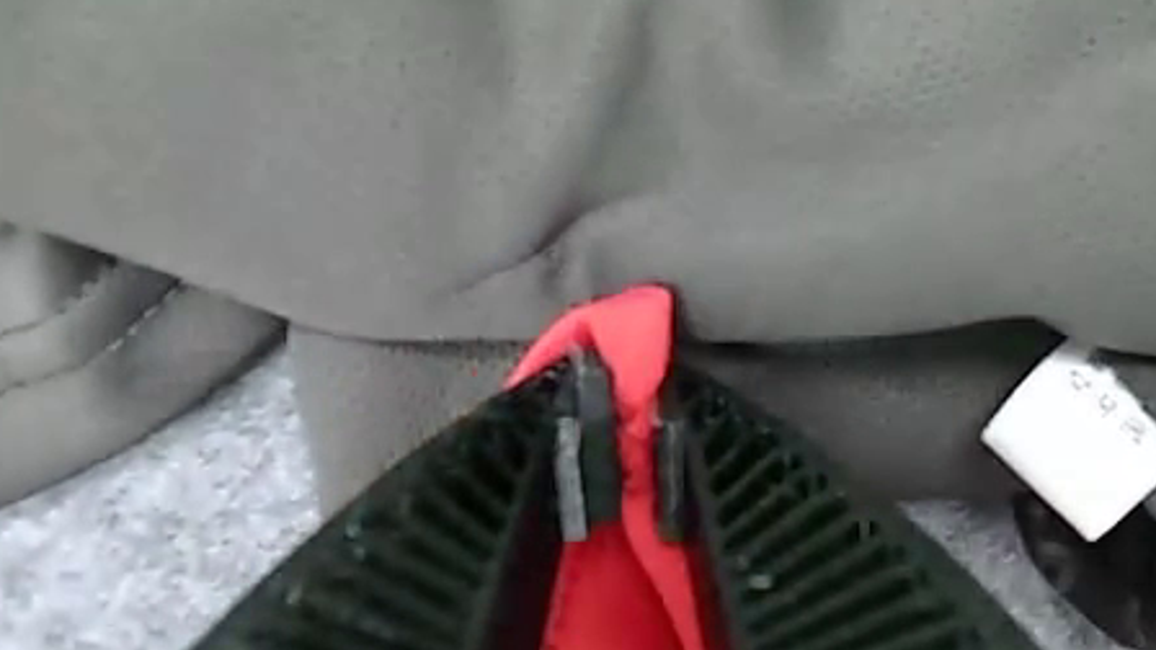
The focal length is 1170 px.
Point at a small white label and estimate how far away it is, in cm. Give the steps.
Pixel: (1079, 439)
Opposite edges: (1023, 380), (1141, 499)
Size in the image = √((1141 − 1023)² + (499 − 380)²) = 168 px
True size ≈ 1.8 cm
Depth = focal length × true size ÷ size in the image = 1170 × 1.8 ÷ 168 = 12.5 cm
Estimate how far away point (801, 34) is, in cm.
13.0
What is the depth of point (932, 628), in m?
0.090
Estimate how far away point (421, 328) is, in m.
0.139
